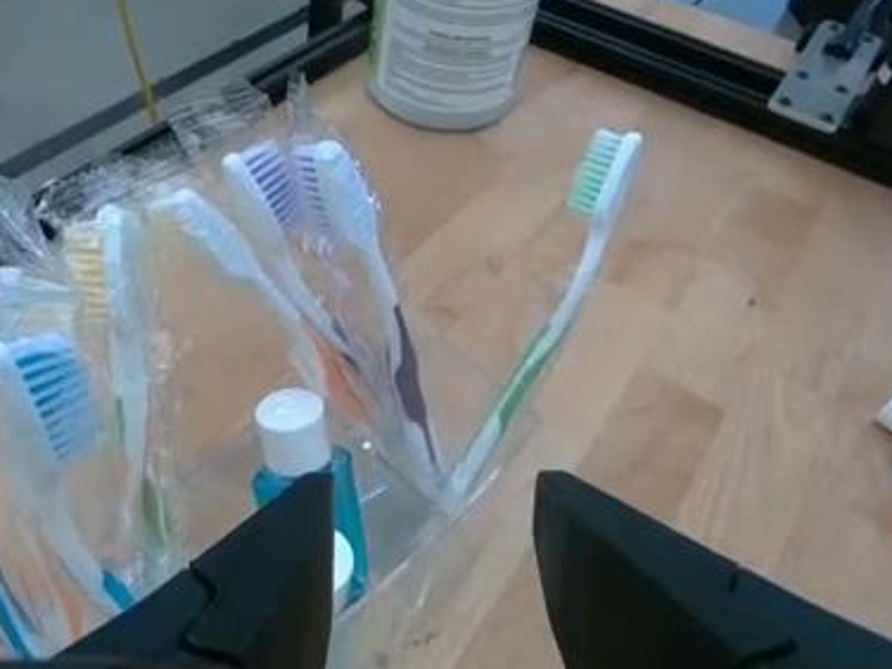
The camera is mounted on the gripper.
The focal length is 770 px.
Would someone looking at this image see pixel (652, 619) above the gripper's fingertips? no
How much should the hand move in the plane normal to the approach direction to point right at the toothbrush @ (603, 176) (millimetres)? 66 millimetres right, then 28 millimetres up
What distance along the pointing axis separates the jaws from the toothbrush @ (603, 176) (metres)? 0.151 metres
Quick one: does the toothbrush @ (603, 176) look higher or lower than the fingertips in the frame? higher
